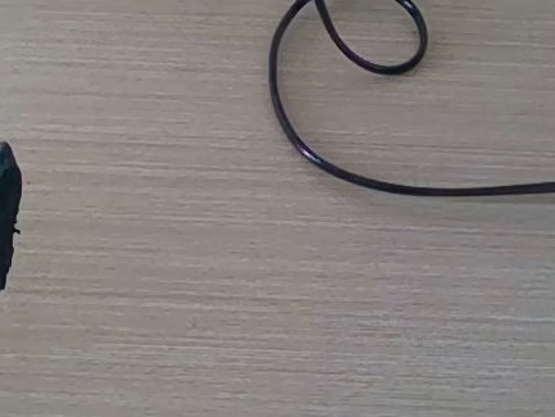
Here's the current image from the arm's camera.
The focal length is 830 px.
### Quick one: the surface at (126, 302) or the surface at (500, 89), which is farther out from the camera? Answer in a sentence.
The surface at (500, 89) is further away.

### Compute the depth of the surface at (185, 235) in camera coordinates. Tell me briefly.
0.311 m.

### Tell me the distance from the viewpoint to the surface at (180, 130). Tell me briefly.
0.339 m from the camera.

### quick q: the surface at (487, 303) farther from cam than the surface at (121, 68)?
no

